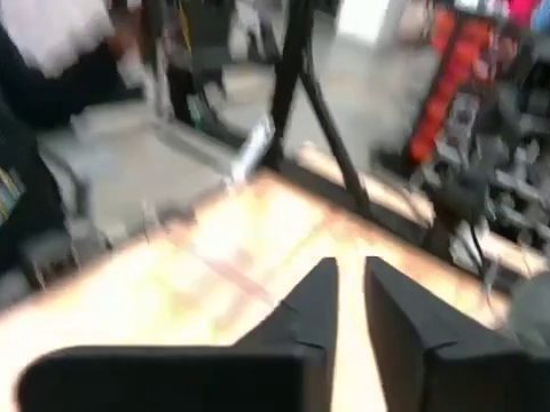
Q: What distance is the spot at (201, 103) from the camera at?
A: 86.0 cm
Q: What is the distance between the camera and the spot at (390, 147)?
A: 300.5 cm
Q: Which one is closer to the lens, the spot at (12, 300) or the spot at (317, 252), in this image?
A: the spot at (12, 300)
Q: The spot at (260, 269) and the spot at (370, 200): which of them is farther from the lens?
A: the spot at (370, 200)
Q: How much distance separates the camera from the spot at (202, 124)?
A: 86.7 cm
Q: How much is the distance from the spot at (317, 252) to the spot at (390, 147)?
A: 262.8 cm
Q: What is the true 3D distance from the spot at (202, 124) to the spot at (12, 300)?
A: 53.8 cm
